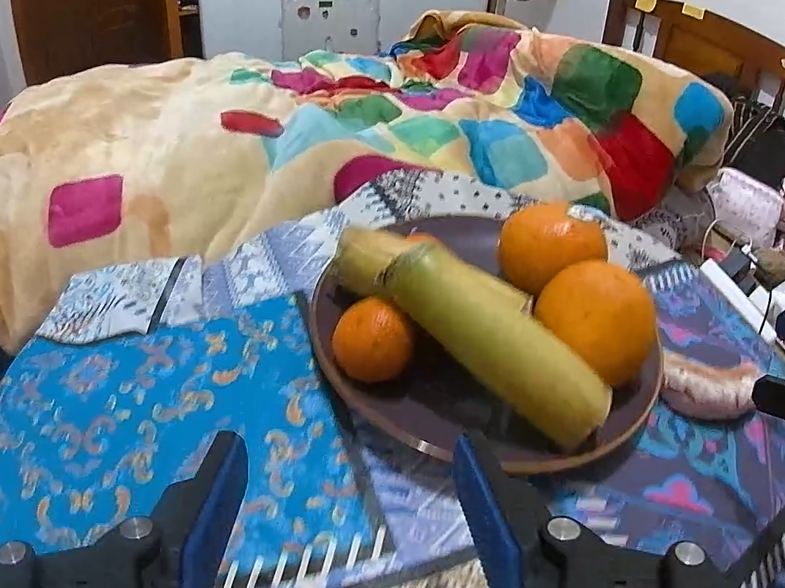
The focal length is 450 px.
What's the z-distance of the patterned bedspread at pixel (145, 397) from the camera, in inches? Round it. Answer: Around 8 inches.
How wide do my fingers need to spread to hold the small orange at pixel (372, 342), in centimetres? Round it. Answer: Best guess: 3 centimetres.
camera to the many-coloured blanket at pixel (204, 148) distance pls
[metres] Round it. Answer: About 0.45 metres.
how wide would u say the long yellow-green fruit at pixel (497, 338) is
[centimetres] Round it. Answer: About 3 centimetres, judging by the image.
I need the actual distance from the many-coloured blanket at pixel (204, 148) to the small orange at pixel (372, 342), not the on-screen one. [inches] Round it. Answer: I get 15 inches.
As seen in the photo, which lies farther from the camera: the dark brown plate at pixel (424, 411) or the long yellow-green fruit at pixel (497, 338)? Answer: The dark brown plate, it's more distant.
